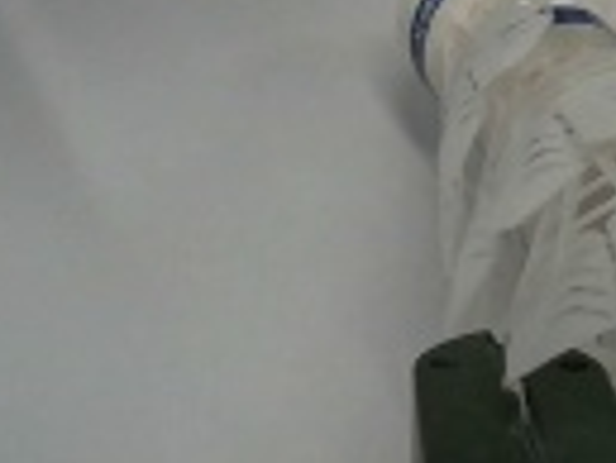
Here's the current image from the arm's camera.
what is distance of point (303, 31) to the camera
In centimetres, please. approx. 20.7 cm
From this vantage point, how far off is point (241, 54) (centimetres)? approx. 20.4 cm
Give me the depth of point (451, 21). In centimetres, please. approx. 16.9 cm
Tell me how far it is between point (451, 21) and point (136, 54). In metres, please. approx. 0.067 m
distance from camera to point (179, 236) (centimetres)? approx. 17.4 cm
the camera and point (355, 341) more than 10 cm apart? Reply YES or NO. YES
